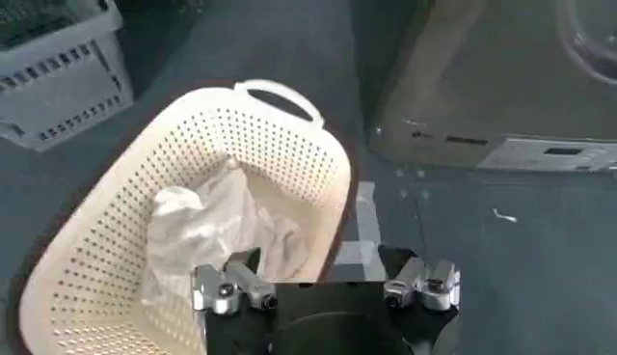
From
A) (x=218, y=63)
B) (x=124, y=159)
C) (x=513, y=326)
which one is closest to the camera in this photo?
(x=124, y=159)

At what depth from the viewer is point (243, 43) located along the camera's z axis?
2.604ft

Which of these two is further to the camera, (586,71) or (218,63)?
(218,63)

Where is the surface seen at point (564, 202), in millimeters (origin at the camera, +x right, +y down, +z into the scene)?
(529, 50, 646)

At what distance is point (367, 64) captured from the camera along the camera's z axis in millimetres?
782

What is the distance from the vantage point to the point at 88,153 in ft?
2.123

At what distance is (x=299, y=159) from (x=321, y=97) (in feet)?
0.934

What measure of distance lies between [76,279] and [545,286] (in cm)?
73.8

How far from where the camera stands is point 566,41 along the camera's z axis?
40.2 cm

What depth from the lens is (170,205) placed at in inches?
18.64

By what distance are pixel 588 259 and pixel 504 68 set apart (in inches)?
16.93

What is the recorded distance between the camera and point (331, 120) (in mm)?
707

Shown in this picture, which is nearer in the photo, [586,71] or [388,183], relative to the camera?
[586,71]

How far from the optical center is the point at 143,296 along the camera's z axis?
49.1cm

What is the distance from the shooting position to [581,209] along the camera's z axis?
2.101ft

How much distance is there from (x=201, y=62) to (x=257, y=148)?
376 mm

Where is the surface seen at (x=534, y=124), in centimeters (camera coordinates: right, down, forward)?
(39.1, -9.0, 54.1)

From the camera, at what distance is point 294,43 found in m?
0.800

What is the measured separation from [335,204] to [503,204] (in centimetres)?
40.7

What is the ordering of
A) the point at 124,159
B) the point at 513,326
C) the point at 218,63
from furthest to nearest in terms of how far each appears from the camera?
the point at 218,63 > the point at 513,326 > the point at 124,159

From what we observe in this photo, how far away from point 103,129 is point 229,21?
412 millimetres

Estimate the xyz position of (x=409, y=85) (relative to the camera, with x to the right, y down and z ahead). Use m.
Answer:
(0.161, -0.144, 0.497)

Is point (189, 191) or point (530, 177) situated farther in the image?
point (530, 177)
